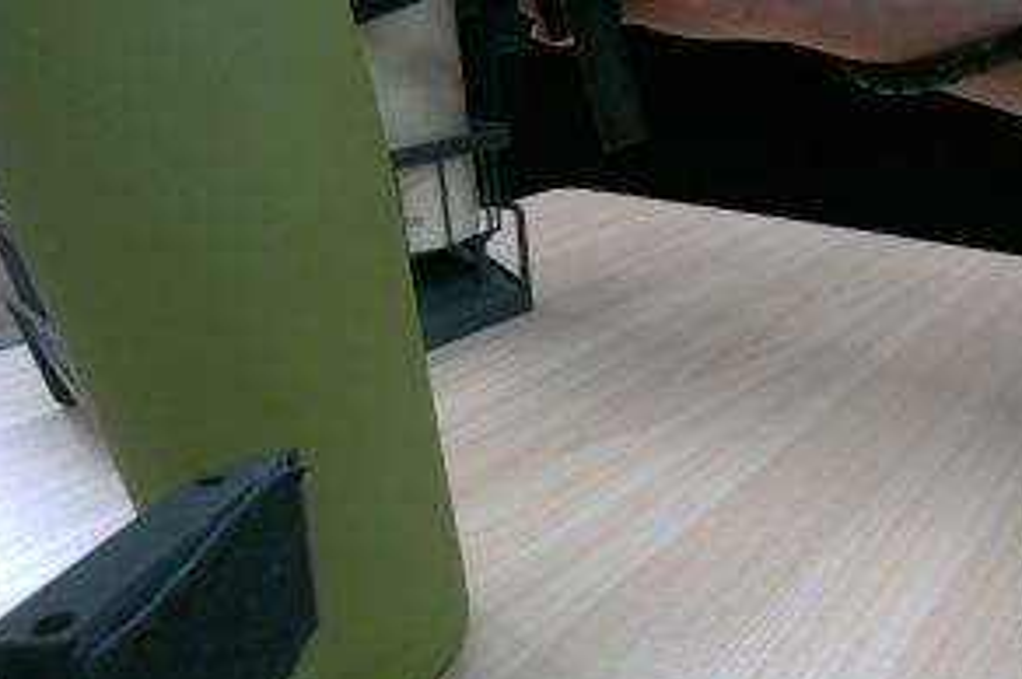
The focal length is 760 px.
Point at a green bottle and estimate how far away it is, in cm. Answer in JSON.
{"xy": [176, 120], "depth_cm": 12.2}
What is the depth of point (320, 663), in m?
0.17
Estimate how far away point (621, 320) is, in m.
0.43
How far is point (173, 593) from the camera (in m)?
0.07
